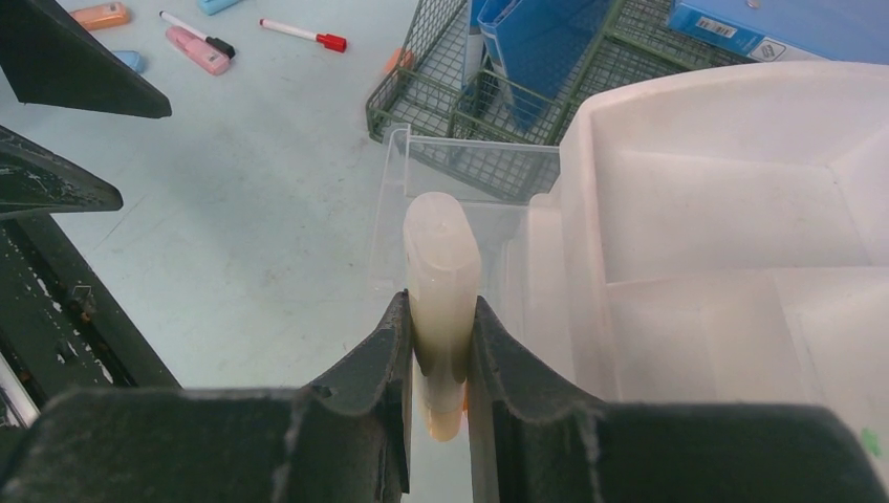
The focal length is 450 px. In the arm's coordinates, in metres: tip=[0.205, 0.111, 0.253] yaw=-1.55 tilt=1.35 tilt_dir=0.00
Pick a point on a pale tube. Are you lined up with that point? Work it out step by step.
Pale tube: at (439, 240)
Where the gripper would land, going straight down: (443, 302)
Offset right in the picture: about -0.005 m
Offset up in the picture: about -0.002 m
Picture right, in the arm's axes = (cos(yaw), sin(yaw)) = (cos(-1.55), sin(-1.55)) = (0.021, -1.000)
Picture up, in the arm's axes = (-sin(yaw), cos(yaw)) = (1.000, 0.021)
Move = offset right * picture right + offset up * picture up = -0.005 * (0.021, -1.000) + (-0.002) * (1.000, 0.021) = (-0.002, 0.005) m
Goal = tip + move = (0.205, 0.111) + (-0.002, 0.005) = (0.203, 0.116) m
Length of the move = sqrt((-0.002)^2 + 0.005^2) = 0.005 m
Lined up (within 0.02 m)? 0.005 < 0.02, so yes
